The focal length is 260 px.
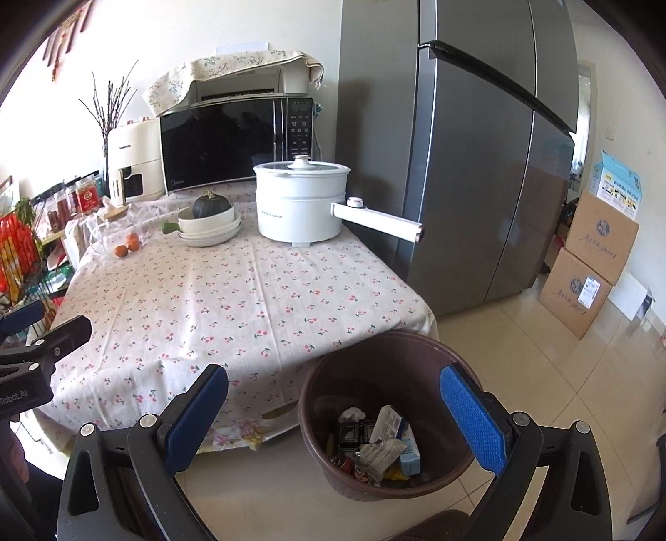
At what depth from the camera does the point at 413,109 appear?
1.492 feet

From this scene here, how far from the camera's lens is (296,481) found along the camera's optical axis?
0.43m

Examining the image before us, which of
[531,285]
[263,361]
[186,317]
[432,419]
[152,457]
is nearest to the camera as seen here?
[152,457]

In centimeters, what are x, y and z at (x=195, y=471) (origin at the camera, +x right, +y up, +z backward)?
(-31.1, -39.8, -40.4)

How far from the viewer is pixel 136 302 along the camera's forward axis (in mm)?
390

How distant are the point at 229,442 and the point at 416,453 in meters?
0.34

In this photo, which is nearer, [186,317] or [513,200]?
[186,317]

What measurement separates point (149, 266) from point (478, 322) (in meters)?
1.04

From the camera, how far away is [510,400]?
572mm

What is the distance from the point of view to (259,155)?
0.64 metres

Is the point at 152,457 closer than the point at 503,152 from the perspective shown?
Yes

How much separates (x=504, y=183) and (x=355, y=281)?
54.5 centimetres

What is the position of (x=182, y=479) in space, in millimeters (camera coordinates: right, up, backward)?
(-338, -415, -382)

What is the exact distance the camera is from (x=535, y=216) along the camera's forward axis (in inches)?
27.95

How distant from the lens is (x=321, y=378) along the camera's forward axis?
0.35m

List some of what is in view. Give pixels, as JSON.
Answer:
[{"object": "brown bin", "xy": [453, 465]}]

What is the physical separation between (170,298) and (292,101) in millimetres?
594

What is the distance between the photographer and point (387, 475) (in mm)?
419
